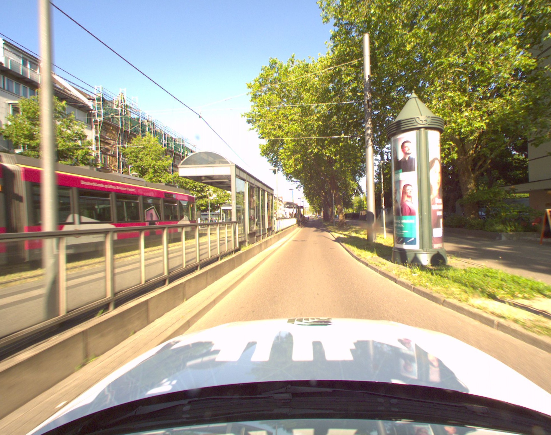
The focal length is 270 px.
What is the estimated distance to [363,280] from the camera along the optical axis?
20.9ft

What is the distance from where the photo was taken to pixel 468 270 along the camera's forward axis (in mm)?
5959

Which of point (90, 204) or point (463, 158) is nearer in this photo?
point (90, 204)

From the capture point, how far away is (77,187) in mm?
10314

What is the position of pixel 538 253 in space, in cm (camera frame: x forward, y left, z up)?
(770, -827, -114)

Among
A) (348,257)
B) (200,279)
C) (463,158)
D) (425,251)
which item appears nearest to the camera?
(200,279)

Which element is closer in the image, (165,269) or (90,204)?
(165,269)

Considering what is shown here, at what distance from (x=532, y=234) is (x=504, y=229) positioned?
3.56 ft

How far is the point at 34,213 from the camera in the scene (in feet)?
29.3

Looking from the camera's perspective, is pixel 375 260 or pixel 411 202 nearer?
pixel 411 202

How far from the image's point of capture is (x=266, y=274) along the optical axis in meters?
7.43

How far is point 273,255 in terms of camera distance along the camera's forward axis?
37.1 feet

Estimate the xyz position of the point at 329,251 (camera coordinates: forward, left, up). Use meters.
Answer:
(12.28, -2.52, -1.54)

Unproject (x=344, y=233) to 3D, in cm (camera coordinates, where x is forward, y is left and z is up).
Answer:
(2190, -573, -130)

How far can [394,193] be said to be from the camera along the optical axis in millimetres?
8260

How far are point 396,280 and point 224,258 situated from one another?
4.31 metres

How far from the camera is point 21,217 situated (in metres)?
8.50

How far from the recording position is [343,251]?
40.0 feet

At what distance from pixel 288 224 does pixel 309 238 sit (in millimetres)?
5527

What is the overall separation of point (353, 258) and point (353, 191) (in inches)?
1813

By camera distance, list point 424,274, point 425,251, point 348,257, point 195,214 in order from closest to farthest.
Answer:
point 424,274 < point 425,251 < point 348,257 < point 195,214

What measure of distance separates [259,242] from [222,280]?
201 inches

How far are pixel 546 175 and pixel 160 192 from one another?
79.3 feet
